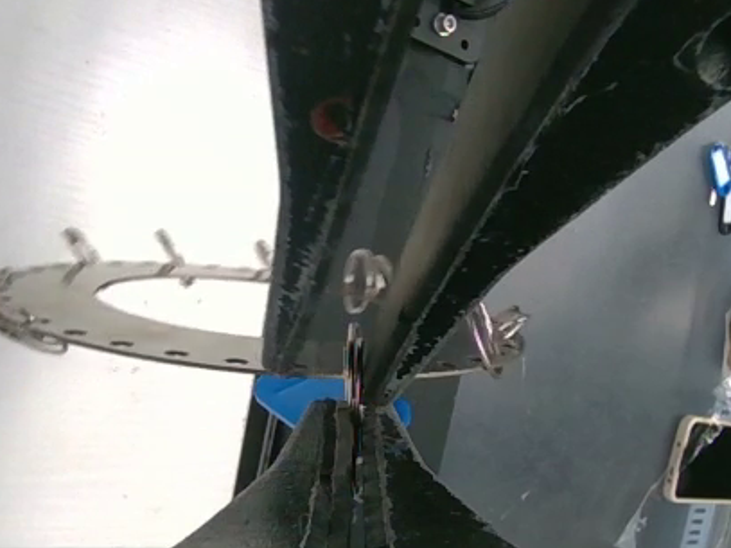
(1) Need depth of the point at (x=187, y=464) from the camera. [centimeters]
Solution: 42.4
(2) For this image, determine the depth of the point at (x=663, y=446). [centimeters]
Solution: 68.5
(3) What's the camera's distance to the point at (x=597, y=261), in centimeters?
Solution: 60.2
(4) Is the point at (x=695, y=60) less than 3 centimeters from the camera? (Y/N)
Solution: N
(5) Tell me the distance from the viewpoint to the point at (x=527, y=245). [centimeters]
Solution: 9.7
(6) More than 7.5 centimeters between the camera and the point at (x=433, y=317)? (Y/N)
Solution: Y
